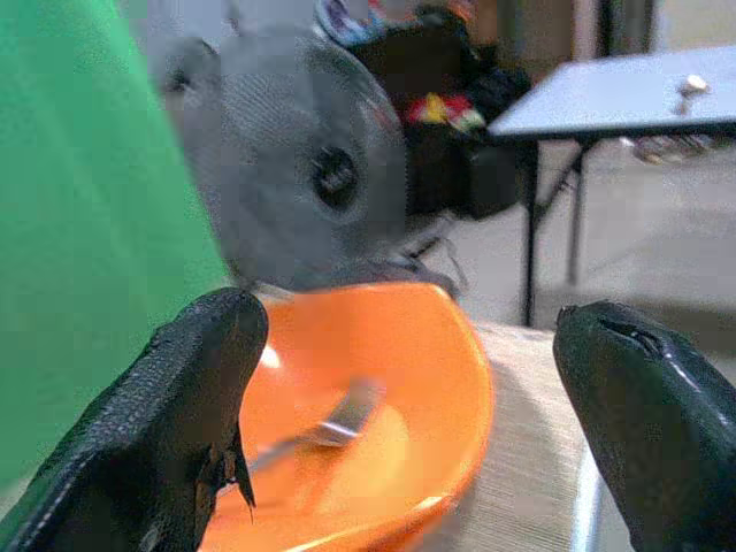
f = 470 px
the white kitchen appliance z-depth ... not in the image
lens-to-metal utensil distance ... 0.280 m
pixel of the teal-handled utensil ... not found
